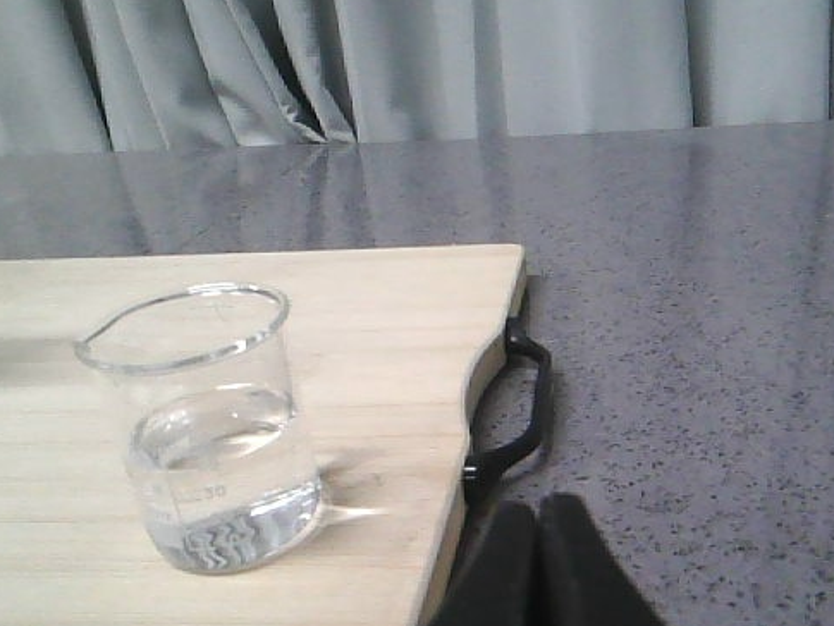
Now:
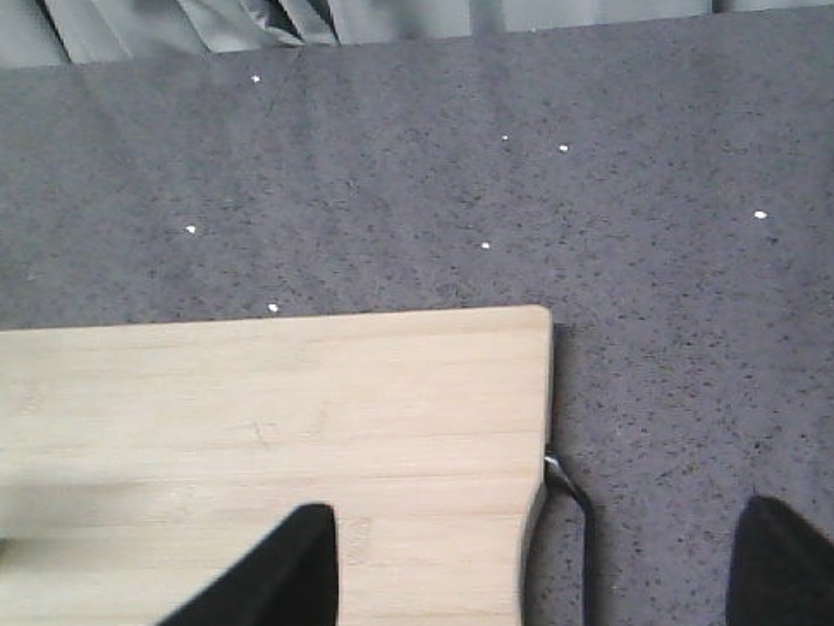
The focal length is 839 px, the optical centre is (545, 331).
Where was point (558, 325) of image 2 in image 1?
[532, 271]
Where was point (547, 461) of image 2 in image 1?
[508, 331]
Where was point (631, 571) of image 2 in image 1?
[587, 411]
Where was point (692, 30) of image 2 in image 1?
[675, 136]
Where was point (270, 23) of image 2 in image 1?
[298, 119]
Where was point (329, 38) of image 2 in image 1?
[349, 136]
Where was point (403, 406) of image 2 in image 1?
[370, 295]
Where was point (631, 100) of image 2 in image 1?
[616, 165]
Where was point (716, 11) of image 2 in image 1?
[695, 125]
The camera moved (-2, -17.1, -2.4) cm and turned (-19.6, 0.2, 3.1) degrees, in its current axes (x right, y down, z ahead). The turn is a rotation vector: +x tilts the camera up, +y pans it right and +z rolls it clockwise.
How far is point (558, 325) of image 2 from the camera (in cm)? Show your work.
In image 1: (532, 271)
Lens distortion: small
Without the rotation = (532, 271) rotated by (19.6, -0.2, -3.1) degrees = (516, -36)
Parallax in y = -36 - 325 = -361 px
Pixels from centre = -36 - 331 = -367 px
Depth = (focal length * move down - pixels from centre * move ahead) / parallax = (839 * (-17.1) - (-367) * (-2.4)) / (-361) = (-14346.9 - 880.8) / (-361) = -15227.7 / (-361) = 42.2 cm
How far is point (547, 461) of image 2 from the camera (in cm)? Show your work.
In image 1: (508, 331)
Lens distortion: small
Without the rotation = (508, 331) rotated by (19.6, -0.2, -3.1) degrees = (495, 35)
Parallax in y = 35 - 461 = -426 px
Pixels from centre = 35 - 331 = -296 px
Depth = (focal length * move down - pixels from centre * move ahead) / parallax = (839 * (-17.1) - (-296) * (-2.4)) / (-426) = (-14346.9 - 710.4) / (-426) = -15057.3 / (-426) = 35.3 cm
